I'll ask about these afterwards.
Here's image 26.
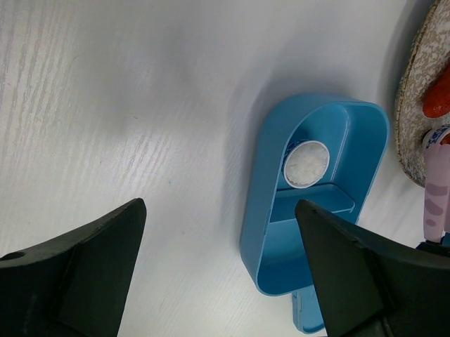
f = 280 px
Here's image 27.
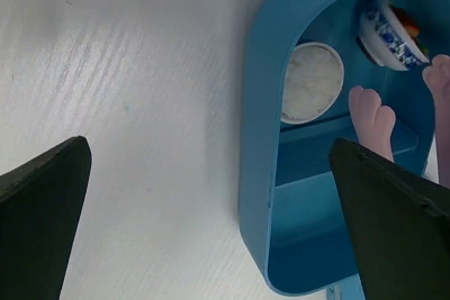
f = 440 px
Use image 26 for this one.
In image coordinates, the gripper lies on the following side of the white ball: left.
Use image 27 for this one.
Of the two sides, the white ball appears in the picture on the right.
